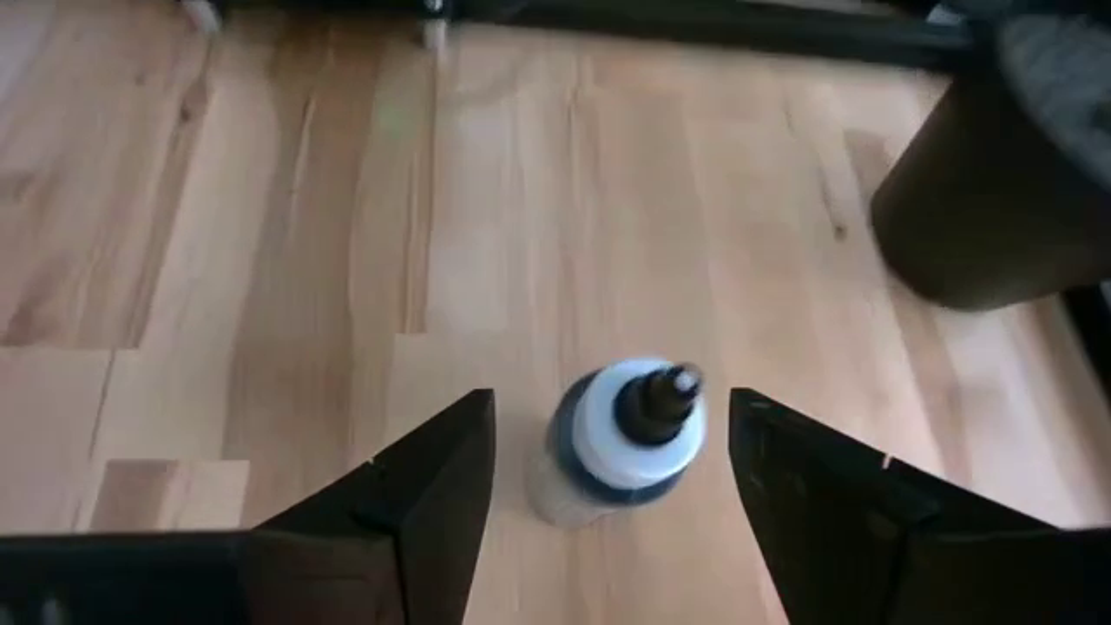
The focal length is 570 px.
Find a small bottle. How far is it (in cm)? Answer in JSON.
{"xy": [627, 427], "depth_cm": 11.5}
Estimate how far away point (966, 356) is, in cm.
25.4
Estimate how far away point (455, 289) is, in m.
0.23
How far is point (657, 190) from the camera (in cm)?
26.6
